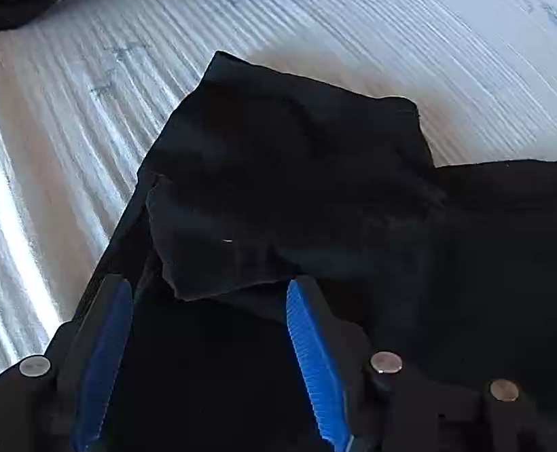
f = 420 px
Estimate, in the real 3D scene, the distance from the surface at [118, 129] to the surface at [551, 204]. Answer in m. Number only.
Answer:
0.295
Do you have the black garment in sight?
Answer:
Yes
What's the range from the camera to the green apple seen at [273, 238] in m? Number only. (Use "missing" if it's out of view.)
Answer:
missing
